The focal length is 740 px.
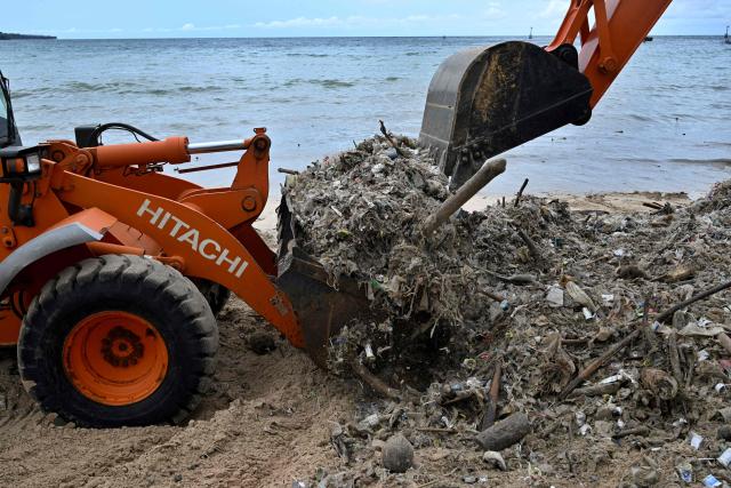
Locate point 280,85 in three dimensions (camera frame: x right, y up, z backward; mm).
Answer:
(-3243, 6051, -28094)

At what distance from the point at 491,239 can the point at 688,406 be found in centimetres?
224

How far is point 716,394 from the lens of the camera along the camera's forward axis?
3484 millimetres

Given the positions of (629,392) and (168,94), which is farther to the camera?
(168,94)

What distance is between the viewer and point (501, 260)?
17.4 feet

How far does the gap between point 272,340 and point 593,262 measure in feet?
7.81

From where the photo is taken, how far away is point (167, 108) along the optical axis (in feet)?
65.0

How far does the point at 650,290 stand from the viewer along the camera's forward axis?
4559 mm

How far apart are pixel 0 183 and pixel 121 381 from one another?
1.30 m

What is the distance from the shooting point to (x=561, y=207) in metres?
6.45

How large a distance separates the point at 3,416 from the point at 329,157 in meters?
2.61

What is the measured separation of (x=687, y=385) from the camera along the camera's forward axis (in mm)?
3568

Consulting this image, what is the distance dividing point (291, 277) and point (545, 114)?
2.47 meters

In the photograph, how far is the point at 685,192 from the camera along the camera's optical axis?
10.6 metres

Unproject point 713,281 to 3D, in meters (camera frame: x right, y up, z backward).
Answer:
(2.21, -0.24, -4.68)

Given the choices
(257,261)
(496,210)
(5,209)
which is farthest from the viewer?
(496,210)

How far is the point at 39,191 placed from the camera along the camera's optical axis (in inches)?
163

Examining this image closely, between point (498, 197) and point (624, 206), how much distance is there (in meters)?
1.63

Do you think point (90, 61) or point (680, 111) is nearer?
point (680, 111)

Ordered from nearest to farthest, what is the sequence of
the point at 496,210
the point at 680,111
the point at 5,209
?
the point at 5,209 → the point at 496,210 → the point at 680,111

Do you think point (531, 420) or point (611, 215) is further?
point (611, 215)

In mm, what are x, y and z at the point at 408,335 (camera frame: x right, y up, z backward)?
(238, -507, -4090)

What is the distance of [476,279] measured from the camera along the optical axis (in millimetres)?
4555
